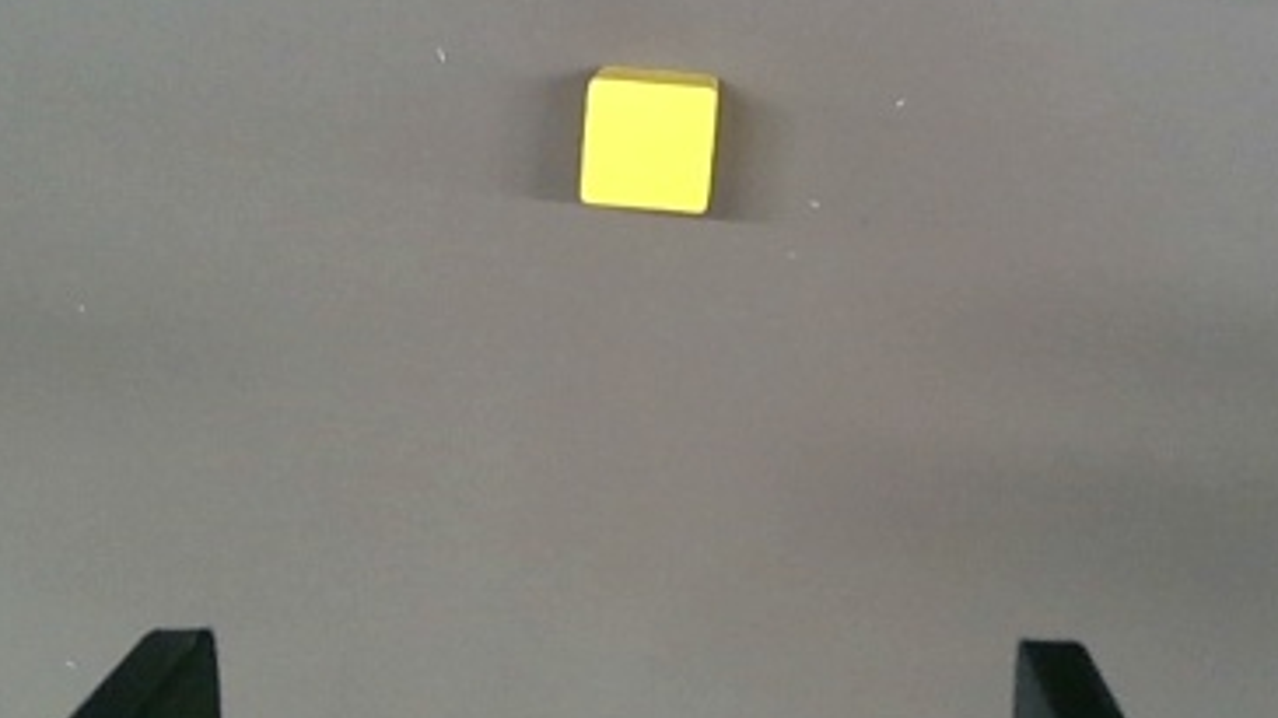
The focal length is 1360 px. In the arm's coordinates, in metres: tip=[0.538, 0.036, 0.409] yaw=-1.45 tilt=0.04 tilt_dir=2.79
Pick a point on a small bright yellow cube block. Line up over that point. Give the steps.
Small bright yellow cube block: pixel (653, 120)
Going straight down, the gripper lands at: (701, 189)
Gap right in the picture: about -0.019 m
Gap up in the picture: about 0.027 m
Picture right, in the arm's axes = (cos(yaw), sin(yaw)) = (cos(-1.45), sin(-1.45)) = (0.121, -0.993)
Picture up, in the arm's axes = (-sin(yaw), cos(yaw)) = (0.993, 0.121)
Move = gap right * picture right + gap up * picture up = -0.019 * (0.121, -0.993) + 0.027 * (0.993, 0.121) = (0.025, 0.022) m
Target = tip + move = (0.538, 0.036) + (0.025, 0.022) = (0.563, 0.058) m
Length of the move = sqrt(0.025^2 + 0.022^2) = 0.033 m
Lined up already (within 0.02 m)? 0.033 >= 0.02, so no
